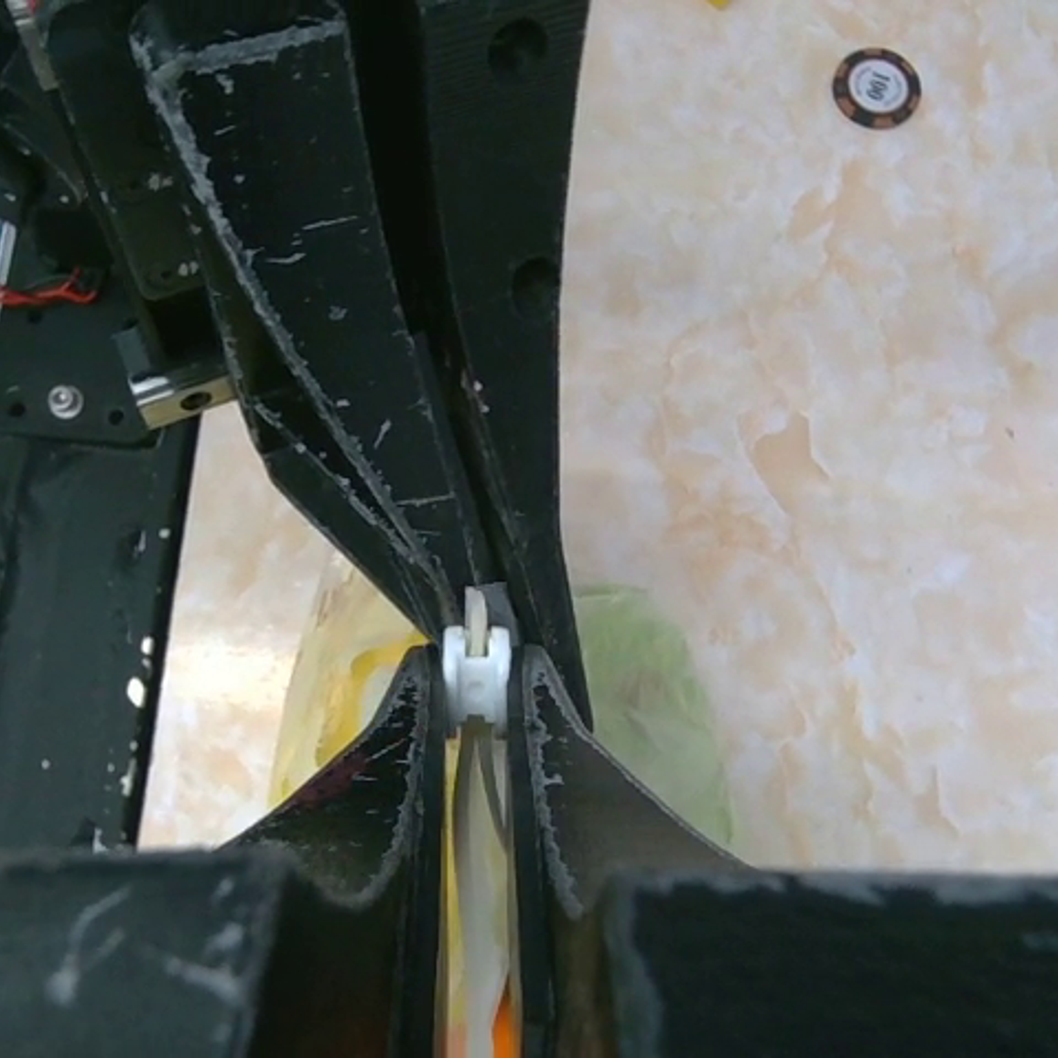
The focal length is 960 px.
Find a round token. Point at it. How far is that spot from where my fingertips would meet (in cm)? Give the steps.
Where the fingertips would meet: pixel (486, 667), depth ≈ 14.9 cm
Round token: pixel (878, 82), depth ≈ 43.1 cm
Ahead = object depth − fingertip depth = 43.1 − 14.9 = 28.2 cm
Right of the fingertips ≈ 17.1 cm
Down from the fingertips ≈ -22.7 cm
Distance = √(ahead² + right² + down²) = √(28.2² + 17.1² + (-22.7)²) = 40.0 cm
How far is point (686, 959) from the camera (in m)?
0.031
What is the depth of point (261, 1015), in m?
0.033
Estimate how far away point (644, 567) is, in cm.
38.7
